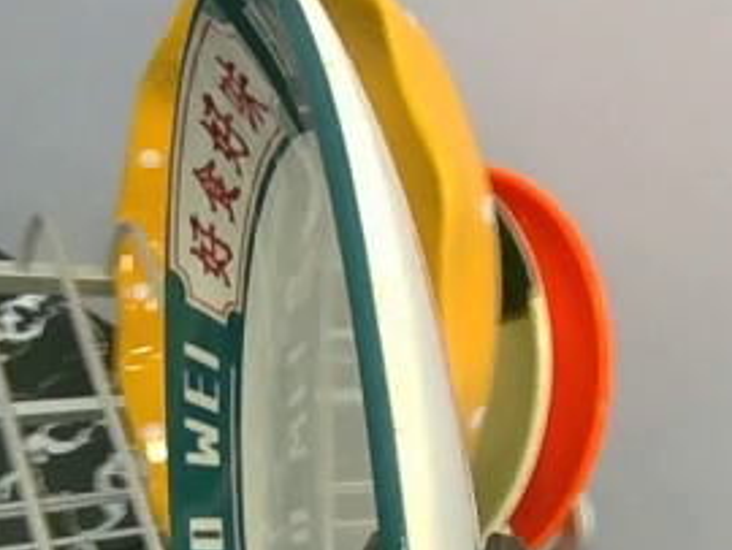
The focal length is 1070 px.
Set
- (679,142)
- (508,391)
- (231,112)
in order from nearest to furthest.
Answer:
(231,112) < (508,391) < (679,142)

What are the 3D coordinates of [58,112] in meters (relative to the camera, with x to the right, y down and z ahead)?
(-0.160, -0.083, 0.589)

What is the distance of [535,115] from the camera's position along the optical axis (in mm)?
479

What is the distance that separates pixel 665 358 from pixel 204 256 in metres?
0.33

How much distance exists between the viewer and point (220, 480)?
0.25 metres

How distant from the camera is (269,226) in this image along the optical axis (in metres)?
0.23

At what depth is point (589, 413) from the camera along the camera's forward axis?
12.50 inches

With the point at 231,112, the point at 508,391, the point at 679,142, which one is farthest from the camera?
the point at 679,142

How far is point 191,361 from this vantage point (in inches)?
10.03

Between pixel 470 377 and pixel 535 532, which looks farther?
pixel 535 532

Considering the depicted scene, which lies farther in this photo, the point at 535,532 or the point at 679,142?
the point at 679,142

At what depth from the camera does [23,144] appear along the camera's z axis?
2.000 ft

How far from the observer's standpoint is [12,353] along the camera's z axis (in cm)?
60.5

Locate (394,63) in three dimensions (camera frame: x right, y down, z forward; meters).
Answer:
(0.007, -0.046, 0.245)

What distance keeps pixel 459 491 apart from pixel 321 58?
6.3cm

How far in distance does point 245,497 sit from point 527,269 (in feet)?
0.38

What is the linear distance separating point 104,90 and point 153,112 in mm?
243

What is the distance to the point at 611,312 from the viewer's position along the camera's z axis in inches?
20.16

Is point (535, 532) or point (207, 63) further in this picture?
point (535, 532)

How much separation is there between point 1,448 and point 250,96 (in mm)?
395

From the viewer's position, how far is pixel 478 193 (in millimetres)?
242

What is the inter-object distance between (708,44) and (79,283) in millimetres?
261

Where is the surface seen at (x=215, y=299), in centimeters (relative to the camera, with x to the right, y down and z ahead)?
(-3.4, 0.6, 24.7)
